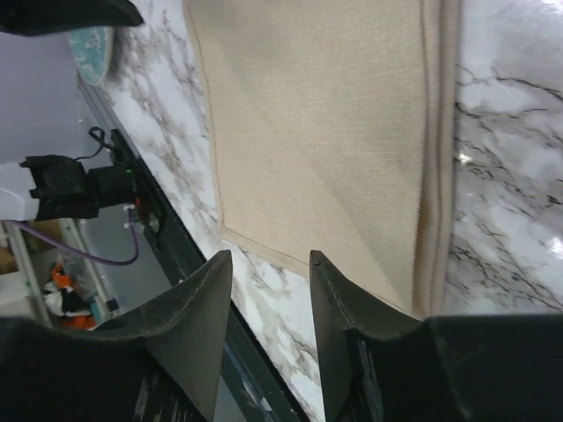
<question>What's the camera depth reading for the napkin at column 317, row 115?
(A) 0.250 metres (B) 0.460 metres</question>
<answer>A</answer>
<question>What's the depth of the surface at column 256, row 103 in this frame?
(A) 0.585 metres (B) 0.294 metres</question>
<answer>B</answer>
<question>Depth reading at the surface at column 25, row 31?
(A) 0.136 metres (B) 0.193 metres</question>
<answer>B</answer>
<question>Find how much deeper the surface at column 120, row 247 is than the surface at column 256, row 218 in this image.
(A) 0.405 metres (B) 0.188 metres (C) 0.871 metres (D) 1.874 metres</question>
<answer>A</answer>
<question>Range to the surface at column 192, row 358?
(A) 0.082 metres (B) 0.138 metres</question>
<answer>A</answer>
